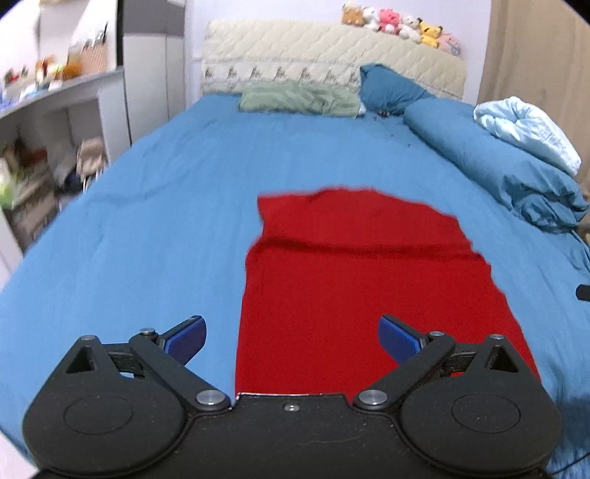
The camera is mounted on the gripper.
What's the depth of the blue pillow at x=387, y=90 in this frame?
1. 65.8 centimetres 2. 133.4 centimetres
2.

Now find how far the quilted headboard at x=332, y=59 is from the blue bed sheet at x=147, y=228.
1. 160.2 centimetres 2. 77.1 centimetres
1.

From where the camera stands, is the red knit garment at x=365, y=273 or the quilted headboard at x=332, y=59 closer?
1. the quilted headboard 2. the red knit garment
2.

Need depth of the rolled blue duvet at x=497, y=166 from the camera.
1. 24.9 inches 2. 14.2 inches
1.

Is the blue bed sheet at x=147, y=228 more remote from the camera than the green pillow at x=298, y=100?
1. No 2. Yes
1.

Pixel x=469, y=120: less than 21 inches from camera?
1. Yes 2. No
2.

